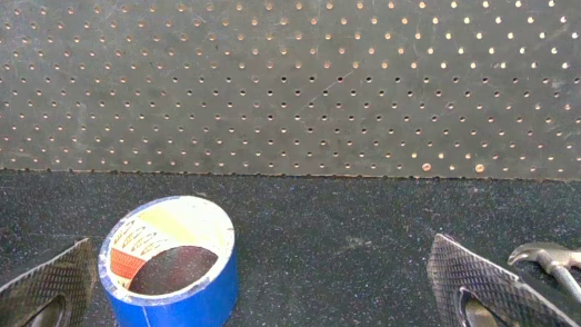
Would a coin placed midway between the tape roll located at column 170, row 259 and the hammer located at column 560, row 259 be on the right of the hammer located at column 560, row 259 in the photo? No.
If the photo were rotated 180 degrees, which side would the tape roll located at column 170, row 259 end up on, right or left? Right.
